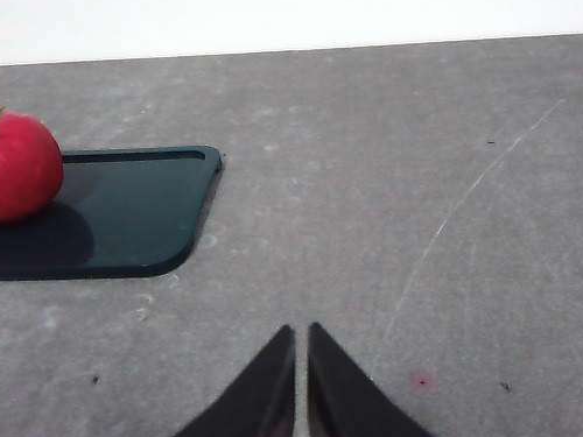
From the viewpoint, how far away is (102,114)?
54.6 cm

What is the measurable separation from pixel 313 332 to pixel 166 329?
188 millimetres

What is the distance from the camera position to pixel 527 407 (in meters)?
0.23

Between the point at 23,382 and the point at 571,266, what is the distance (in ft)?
0.99

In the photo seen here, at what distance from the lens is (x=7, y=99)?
0.60 meters

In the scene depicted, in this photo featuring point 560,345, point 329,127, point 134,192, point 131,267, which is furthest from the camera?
point 329,127

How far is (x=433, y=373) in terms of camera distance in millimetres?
248

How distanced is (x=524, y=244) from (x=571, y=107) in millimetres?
224

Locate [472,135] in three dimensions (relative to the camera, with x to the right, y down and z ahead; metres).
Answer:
(0.155, -0.071, 0.447)

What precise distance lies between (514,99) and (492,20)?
0.20 metres

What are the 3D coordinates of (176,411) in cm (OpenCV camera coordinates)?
(-5.2, 8.9, 24.3)

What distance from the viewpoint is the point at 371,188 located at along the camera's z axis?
389mm

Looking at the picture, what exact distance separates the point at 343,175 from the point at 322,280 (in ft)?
0.41

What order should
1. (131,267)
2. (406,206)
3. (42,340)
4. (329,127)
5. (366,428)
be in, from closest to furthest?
(366,428), (42,340), (131,267), (406,206), (329,127)

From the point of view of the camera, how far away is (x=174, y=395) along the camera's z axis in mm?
250

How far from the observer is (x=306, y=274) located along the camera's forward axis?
0.32 m

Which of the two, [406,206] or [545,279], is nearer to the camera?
[545,279]

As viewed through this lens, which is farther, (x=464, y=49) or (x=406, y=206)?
(x=464, y=49)

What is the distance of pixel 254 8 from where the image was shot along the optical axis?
2.145 ft

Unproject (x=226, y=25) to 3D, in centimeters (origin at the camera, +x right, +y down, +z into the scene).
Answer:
(-8.2, -24.5, 66.7)

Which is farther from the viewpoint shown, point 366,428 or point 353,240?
point 353,240

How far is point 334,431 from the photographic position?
0.275 feet

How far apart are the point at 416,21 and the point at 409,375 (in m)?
0.52
